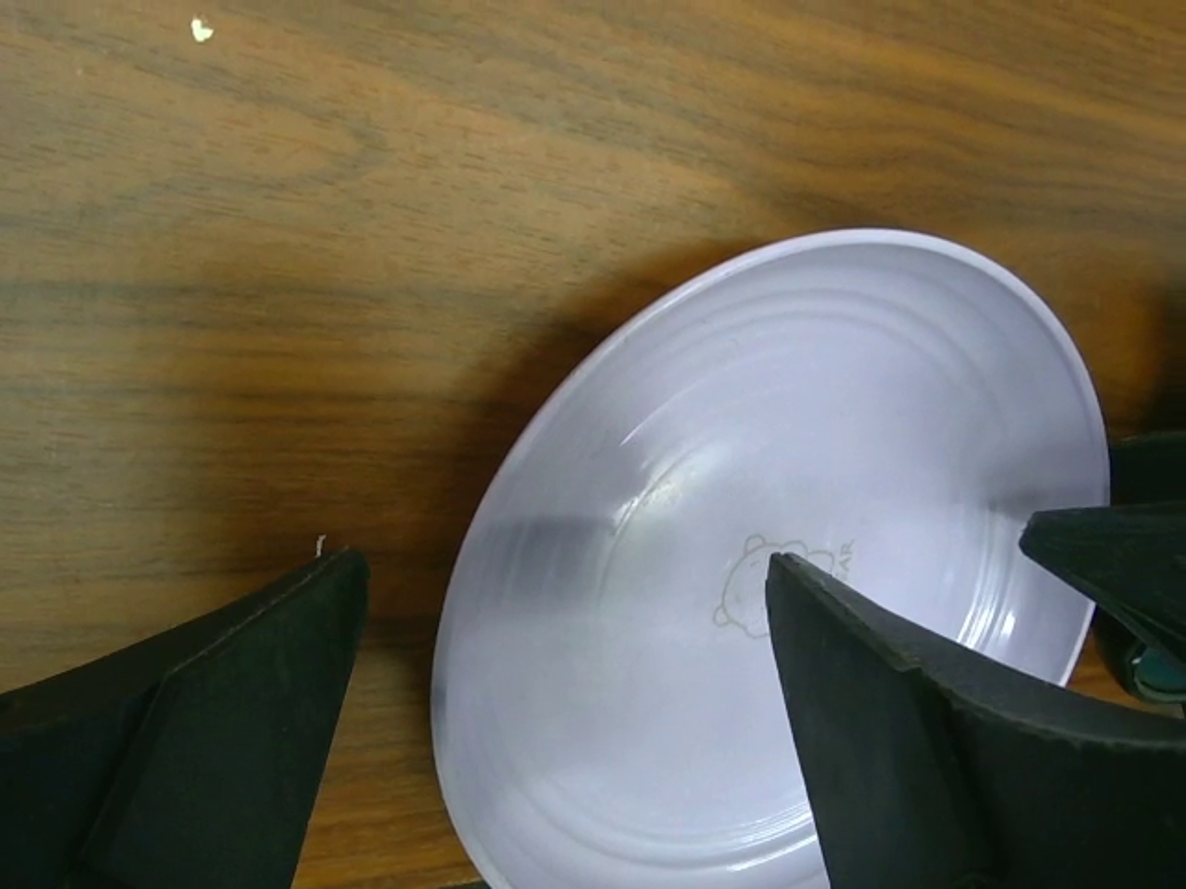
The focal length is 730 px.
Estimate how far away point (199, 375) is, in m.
0.140
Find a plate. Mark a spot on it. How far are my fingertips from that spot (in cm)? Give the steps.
Where the fingertips would meet: pixel (564, 570), depth ≈ 14.8 cm
Plate: pixel (862, 402), depth ≈ 19.4 cm
Ahead = object depth − fingertip depth = 19.4 − 14.8 = 4.6 cm
Right of the fingertips ≈ 7.8 cm
Down from the fingertips ≈ -3.7 cm
Total distance = √(ahead² + right² + down²) = √(4.6² + 7.8² + (-3.7)²) = 9.8 cm
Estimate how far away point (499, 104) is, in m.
0.147
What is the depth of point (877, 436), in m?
0.200
